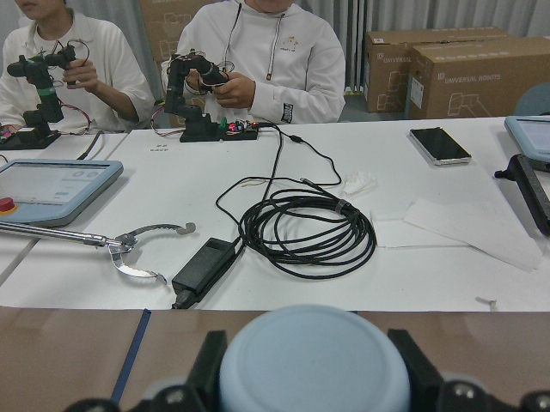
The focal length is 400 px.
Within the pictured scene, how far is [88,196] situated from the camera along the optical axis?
0.773 meters

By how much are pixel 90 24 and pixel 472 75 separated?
1.980 m

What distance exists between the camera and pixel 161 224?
71.3 cm

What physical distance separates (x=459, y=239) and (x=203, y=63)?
75.6cm

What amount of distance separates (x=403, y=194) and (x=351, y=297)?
27.9 centimetres

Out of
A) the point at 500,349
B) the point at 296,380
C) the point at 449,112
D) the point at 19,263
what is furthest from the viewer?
the point at 449,112

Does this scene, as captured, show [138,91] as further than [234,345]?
Yes

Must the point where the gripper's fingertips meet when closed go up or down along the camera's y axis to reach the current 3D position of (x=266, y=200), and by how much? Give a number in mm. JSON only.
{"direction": "up", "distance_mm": 68}

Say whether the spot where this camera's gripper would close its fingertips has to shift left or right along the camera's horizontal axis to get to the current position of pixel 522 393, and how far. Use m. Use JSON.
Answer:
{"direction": "right", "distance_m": 0.212}

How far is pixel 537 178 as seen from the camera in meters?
0.709

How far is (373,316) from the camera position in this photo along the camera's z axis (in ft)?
1.437

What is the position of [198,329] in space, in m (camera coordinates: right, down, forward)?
(-0.087, 0.136, 0.443)

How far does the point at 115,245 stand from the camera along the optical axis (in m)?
0.657

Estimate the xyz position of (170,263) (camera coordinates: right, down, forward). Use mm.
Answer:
(-171, 93, 645)

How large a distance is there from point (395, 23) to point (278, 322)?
126.34 inches

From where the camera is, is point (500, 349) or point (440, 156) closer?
point (500, 349)

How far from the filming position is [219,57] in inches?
49.49

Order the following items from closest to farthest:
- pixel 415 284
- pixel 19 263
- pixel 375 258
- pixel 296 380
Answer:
pixel 296 380 → pixel 415 284 → pixel 375 258 → pixel 19 263

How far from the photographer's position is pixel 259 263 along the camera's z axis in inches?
24.87

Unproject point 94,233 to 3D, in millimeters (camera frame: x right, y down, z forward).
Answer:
(-308, 47, 678)

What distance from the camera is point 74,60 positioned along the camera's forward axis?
3.612ft

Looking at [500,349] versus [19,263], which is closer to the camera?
[500,349]

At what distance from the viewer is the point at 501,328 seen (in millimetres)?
418

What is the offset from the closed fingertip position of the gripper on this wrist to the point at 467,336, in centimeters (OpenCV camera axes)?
(18.5, 7.7, 25.3)

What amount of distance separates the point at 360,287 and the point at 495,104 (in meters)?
2.266

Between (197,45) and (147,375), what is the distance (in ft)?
3.688

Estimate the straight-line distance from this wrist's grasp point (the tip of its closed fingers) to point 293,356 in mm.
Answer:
42
